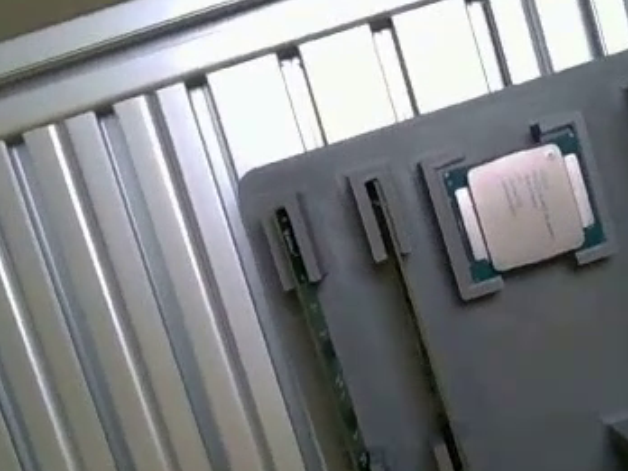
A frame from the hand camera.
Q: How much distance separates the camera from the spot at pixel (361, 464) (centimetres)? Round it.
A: 28
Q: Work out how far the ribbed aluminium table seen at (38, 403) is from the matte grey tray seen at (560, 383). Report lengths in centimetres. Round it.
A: 22
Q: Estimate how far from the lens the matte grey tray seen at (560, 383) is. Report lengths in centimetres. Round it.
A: 29
